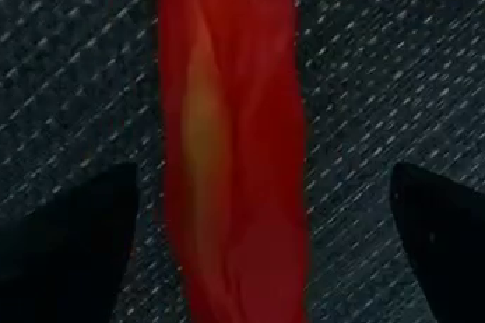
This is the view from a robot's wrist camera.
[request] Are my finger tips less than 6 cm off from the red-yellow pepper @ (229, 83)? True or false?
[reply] True.
